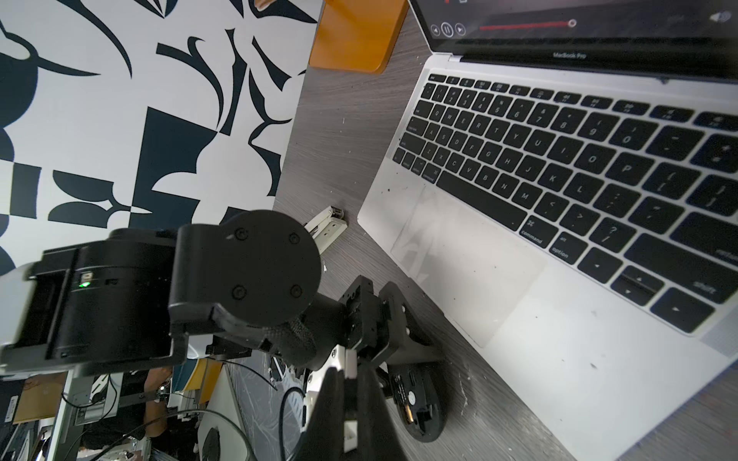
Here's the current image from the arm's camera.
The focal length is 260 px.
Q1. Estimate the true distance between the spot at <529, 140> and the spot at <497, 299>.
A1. about 12.5 centimetres

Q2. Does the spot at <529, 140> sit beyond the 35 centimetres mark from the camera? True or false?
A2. false

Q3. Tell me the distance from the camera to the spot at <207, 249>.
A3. about 11.7 centimetres

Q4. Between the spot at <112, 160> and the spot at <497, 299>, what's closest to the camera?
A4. the spot at <497, 299>

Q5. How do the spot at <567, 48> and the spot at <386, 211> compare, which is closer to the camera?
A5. the spot at <567, 48>

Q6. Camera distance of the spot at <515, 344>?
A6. about 19.8 centimetres

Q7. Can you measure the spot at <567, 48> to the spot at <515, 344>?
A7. about 20.8 centimetres

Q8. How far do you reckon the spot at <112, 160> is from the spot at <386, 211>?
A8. about 59.6 centimetres

